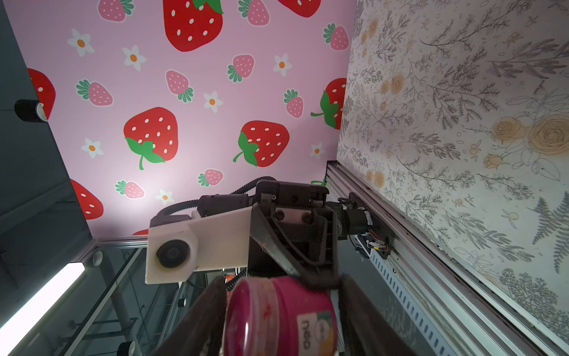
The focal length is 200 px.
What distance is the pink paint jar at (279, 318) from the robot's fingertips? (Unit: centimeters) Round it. 2 cm
